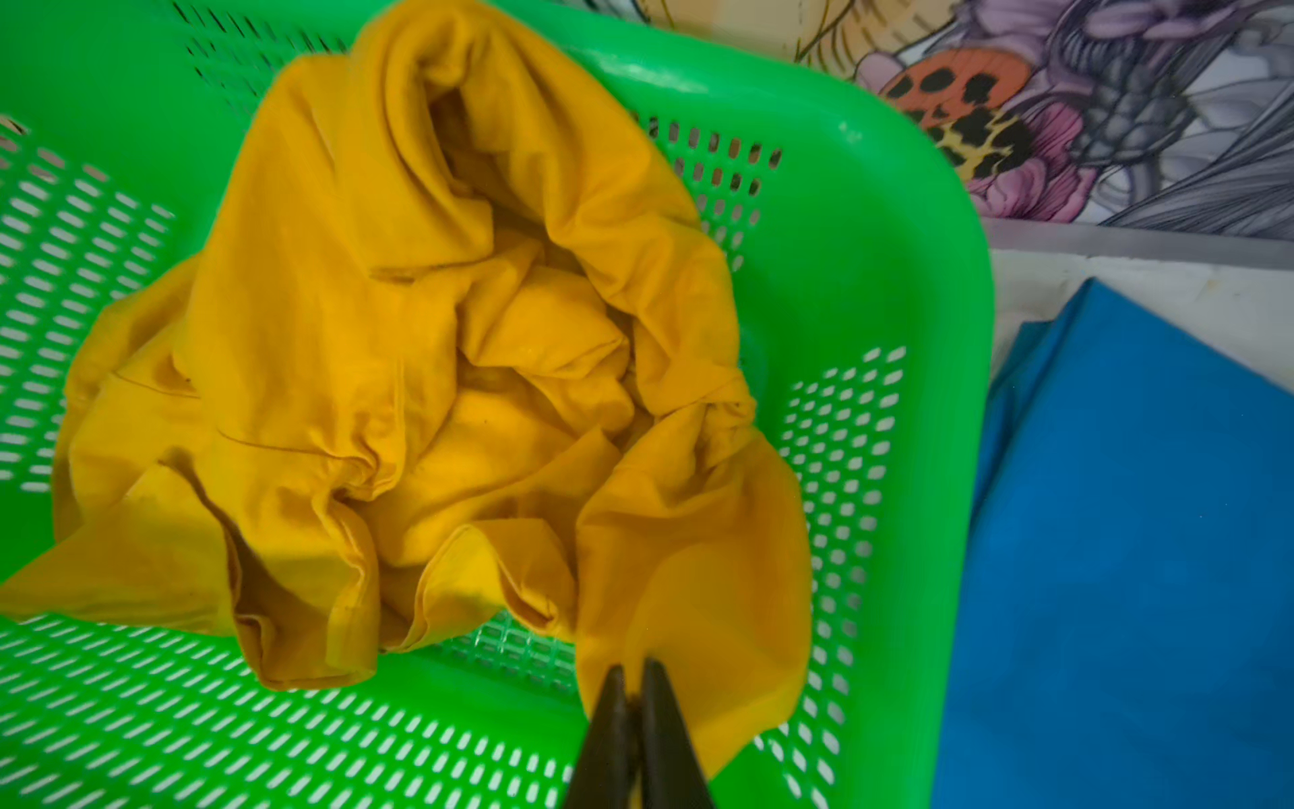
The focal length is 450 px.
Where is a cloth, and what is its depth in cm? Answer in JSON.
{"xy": [415, 414], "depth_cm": 17.8}
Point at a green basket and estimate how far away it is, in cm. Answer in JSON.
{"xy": [137, 714], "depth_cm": 15.8}
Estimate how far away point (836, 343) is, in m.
0.174
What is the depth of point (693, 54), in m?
0.143
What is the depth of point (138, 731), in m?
0.153
